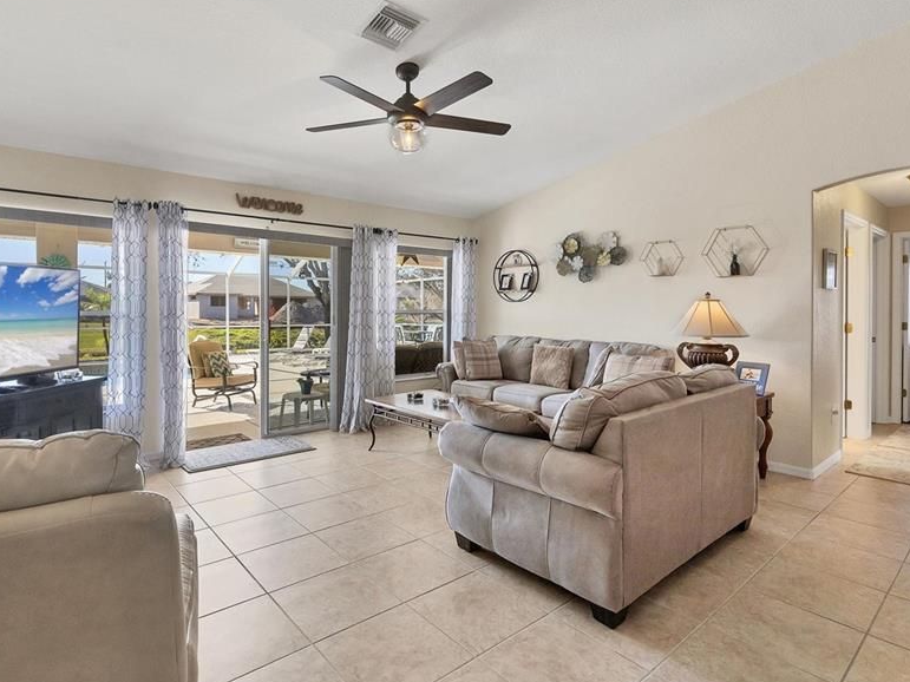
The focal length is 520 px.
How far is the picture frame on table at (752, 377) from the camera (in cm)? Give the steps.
Endpoints: (735, 370), (770, 370)
Actual size: about 27.6 cm
Apparent size = 770 - 735 = 35 px
Depth = focal length * actual size / apparent size = 520 * 27.6 / 35 = 410.1 cm
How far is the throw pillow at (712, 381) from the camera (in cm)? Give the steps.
Endpoints: (684, 384), (734, 370)
Actual size: about 28.7 cm
Apparent size = sqrt((734 - 684)^2 + (384 - 370)^2) = 52 px
Depth = focal length * actual size / apparent size = 520 * 28.7 / 52 = 287.0 cm
